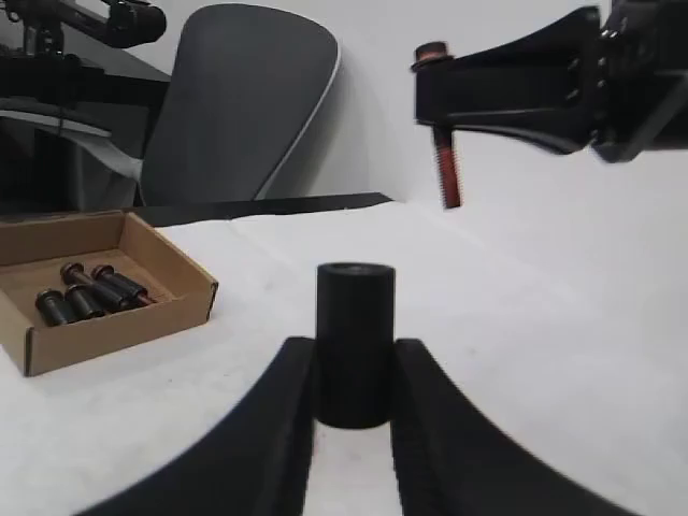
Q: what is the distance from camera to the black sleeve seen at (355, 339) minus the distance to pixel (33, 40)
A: About -106.2 centimetres.
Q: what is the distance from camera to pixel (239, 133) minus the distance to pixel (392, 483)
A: About 70.1 centimetres.
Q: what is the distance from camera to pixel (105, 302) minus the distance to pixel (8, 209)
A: About -149.1 centimetres.
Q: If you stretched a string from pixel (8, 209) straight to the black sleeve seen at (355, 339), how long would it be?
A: About 219.6 centimetres.
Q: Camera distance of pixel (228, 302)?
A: About 51.5 centimetres.
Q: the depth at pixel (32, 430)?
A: About 32.5 centimetres.
